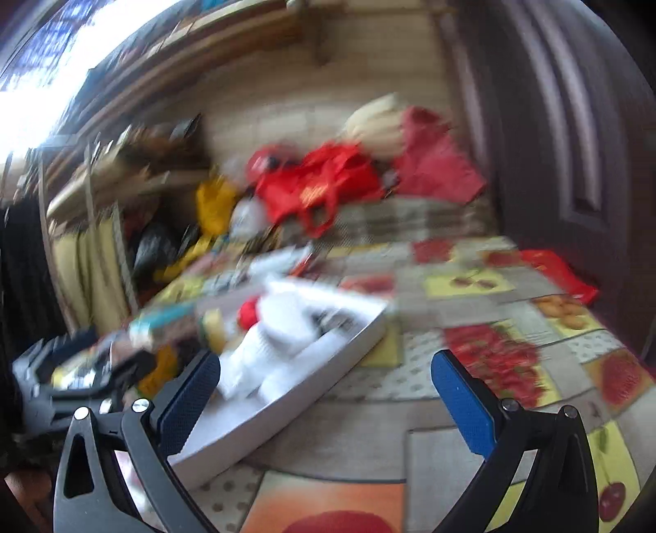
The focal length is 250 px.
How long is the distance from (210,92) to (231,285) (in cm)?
118.8

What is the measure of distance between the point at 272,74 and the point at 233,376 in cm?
131.9

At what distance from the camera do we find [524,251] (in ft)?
2.163

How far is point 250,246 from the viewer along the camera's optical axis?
3.000ft

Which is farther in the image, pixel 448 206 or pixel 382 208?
pixel 382 208

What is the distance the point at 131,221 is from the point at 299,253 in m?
0.951

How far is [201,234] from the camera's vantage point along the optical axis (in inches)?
39.51

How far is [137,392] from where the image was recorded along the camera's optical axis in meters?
0.174

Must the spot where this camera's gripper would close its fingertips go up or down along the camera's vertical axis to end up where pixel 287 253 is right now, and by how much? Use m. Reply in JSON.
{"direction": "up", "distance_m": 0.091}

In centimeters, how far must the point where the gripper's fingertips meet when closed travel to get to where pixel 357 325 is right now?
18.1

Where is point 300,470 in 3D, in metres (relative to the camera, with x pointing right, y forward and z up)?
(-0.019, 0.149, -0.145)

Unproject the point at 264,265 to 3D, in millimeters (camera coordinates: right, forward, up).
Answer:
(-138, 558, 27)

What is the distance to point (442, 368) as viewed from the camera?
0.317ft

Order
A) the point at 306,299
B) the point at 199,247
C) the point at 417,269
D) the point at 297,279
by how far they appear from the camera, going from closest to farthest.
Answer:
the point at 306,299 → the point at 417,269 → the point at 297,279 → the point at 199,247

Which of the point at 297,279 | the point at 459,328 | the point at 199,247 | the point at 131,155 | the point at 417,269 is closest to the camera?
the point at 459,328

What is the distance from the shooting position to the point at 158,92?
869 mm

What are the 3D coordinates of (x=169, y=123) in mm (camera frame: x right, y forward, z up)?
(-910, 1063, 902)

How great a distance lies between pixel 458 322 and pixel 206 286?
1.658 ft

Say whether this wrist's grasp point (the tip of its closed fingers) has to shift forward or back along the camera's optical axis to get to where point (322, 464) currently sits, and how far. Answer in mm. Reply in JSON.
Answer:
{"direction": "forward", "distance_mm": 23}

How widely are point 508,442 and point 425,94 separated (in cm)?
127.4

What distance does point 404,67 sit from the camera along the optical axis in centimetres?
83.4

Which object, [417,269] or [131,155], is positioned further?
[131,155]

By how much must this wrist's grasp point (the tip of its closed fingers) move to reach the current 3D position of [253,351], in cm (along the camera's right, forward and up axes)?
(-6.3, 7.4, -2.7)

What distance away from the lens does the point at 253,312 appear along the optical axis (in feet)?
1.006

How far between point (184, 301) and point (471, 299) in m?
0.556

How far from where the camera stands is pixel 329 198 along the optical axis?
73.4 centimetres

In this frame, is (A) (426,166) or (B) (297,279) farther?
(A) (426,166)
